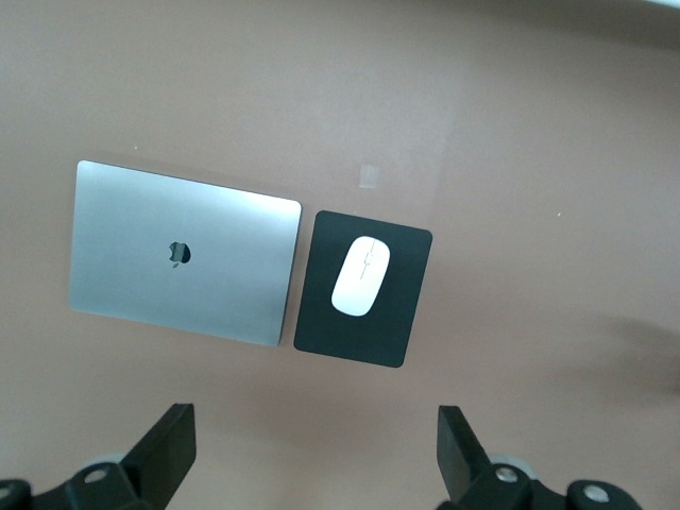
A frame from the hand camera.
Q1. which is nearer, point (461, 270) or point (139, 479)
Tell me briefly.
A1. Of point (461, 270) and point (139, 479), the one in front from the camera's view is point (139, 479).

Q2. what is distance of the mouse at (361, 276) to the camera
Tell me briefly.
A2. From where the picture was taken, the mouse at (361, 276) is about 21.9 inches away.

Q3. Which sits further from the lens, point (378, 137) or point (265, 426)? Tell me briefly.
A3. Looking at point (265, 426) and point (378, 137), the one further back is point (265, 426).

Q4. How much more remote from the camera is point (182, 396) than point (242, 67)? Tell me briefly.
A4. Relative to point (242, 67), point (182, 396) is further back by 3.7 inches.

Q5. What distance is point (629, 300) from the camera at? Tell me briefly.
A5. The estimated depth of point (629, 300) from the camera is 22.9 inches.

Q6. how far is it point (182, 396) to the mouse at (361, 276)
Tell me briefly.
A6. The real-world distance between point (182, 396) and the mouse at (361, 276) is approximately 13.1 inches.

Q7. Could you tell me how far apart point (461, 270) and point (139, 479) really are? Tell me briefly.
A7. Point (461, 270) and point (139, 479) sit about 20.3 inches from each other.

